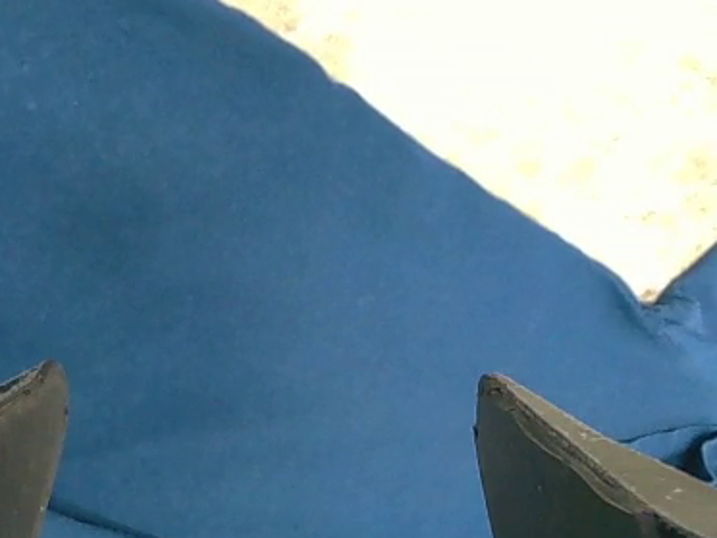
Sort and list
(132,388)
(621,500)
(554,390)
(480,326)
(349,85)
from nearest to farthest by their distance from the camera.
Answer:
(621,500) < (132,388) < (349,85) < (480,326) < (554,390)

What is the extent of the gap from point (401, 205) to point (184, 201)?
9.9 cm

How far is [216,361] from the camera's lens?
0.293m

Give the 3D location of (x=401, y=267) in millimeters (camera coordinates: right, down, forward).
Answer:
(18, -1, 333)

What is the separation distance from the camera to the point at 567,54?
36.2cm

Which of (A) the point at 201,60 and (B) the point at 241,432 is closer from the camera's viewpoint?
(A) the point at 201,60

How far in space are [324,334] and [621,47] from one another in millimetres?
205

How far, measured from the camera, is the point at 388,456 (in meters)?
0.355

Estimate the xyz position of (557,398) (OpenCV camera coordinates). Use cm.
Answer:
(10.5, 6.9, 40.7)

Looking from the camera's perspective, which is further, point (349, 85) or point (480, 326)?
point (480, 326)

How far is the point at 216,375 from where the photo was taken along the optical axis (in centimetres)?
29.5

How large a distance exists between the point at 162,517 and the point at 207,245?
0.114 metres

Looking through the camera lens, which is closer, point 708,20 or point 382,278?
point 382,278

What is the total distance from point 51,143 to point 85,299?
5.5 cm

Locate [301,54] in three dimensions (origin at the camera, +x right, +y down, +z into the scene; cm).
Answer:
(-2.2, -8.0, 28.4)

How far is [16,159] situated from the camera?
0.235m

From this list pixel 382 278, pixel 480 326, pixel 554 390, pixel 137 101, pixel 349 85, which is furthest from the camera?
pixel 554 390

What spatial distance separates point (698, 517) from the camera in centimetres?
8.1

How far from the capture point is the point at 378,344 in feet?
1.103

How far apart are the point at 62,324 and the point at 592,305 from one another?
273 millimetres

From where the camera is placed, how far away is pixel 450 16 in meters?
0.319

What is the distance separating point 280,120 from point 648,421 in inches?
12.04

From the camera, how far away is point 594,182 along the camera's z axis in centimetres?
39.5
